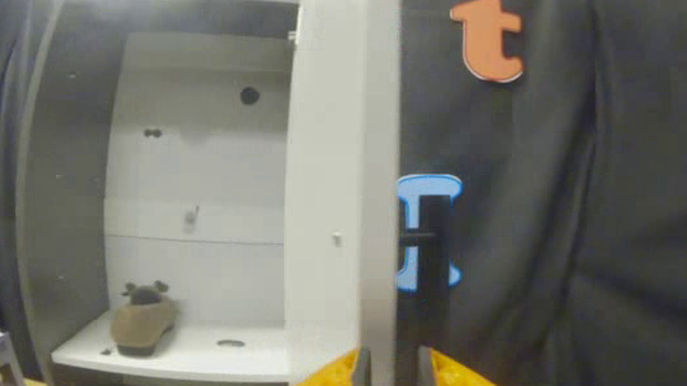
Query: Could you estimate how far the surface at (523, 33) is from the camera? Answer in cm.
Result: around 93.9cm
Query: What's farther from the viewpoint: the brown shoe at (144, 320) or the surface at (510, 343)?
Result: the surface at (510, 343)
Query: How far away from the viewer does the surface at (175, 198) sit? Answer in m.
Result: around 0.724m
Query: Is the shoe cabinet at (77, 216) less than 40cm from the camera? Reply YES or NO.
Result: NO
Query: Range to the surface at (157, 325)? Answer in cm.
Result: around 51.8cm
